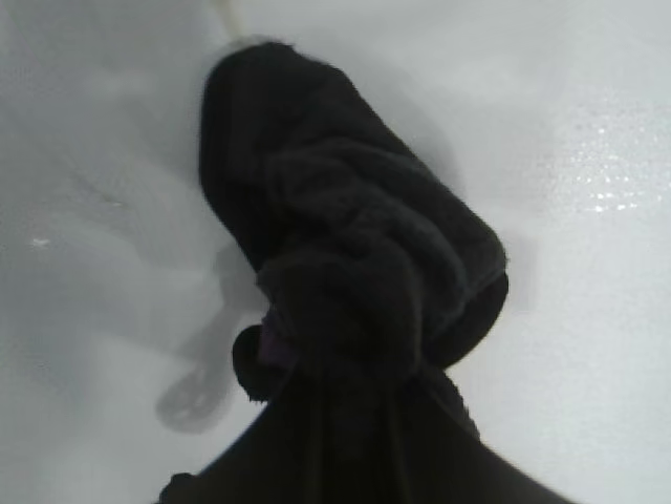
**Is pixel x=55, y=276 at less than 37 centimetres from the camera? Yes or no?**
Yes.

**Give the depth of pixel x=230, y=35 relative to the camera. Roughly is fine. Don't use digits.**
Fifteen centimetres.

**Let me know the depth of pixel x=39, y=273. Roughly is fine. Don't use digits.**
Eighteen centimetres.

